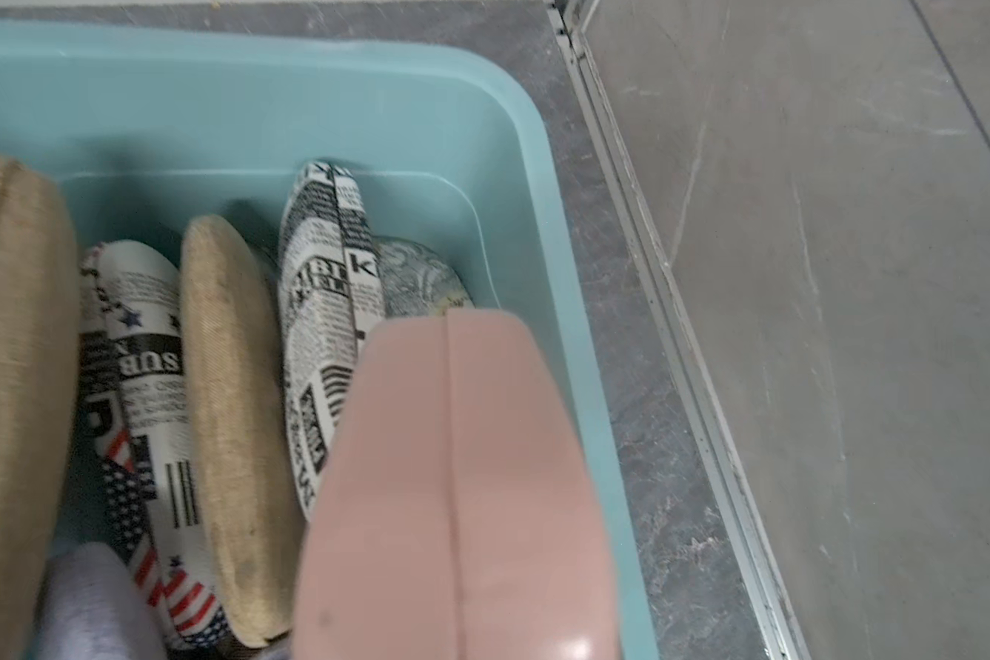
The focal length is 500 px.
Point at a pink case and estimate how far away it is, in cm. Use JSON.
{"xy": [455, 576], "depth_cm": 5.9}
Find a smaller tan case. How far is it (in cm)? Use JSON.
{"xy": [233, 437], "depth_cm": 17.5}
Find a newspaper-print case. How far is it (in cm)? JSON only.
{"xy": [330, 321], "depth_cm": 16.3}
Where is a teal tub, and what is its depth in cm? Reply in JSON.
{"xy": [203, 45], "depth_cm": 17.8}
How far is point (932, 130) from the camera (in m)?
0.27
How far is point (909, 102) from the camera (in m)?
0.28
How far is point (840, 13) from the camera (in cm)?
29.9
